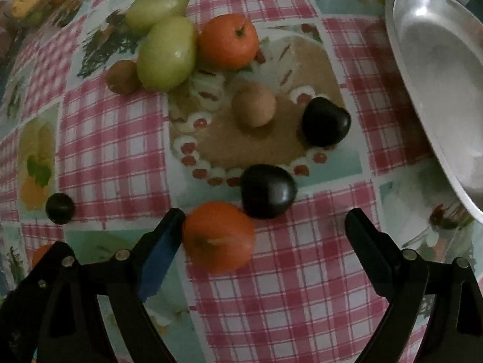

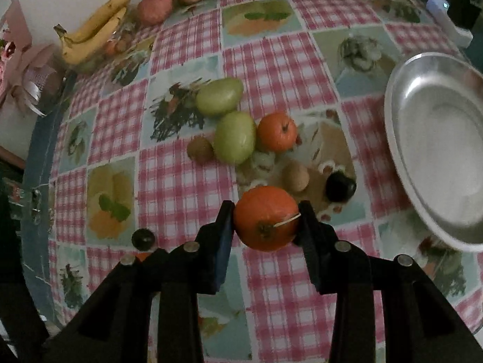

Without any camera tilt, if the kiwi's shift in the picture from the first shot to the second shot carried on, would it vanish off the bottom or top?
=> bottom
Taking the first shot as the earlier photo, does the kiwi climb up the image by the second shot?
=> no
